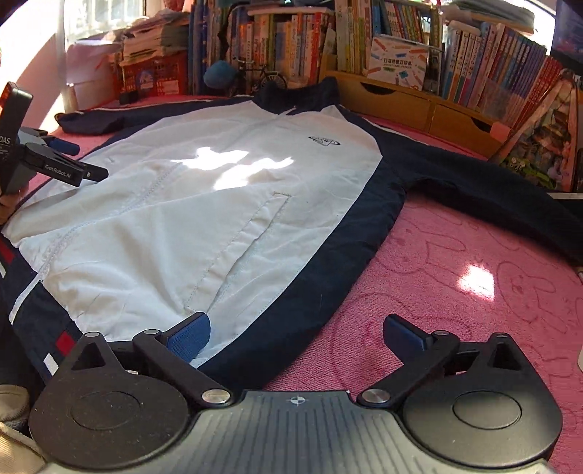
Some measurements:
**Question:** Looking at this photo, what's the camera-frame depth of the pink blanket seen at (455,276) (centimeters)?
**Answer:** 20.5cm

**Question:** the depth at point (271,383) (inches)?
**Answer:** 5.5in

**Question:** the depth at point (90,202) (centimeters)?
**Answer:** 21.8cm

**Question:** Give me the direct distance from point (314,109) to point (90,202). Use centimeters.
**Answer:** 40.2cm

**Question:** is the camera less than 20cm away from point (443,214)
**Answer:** Nope

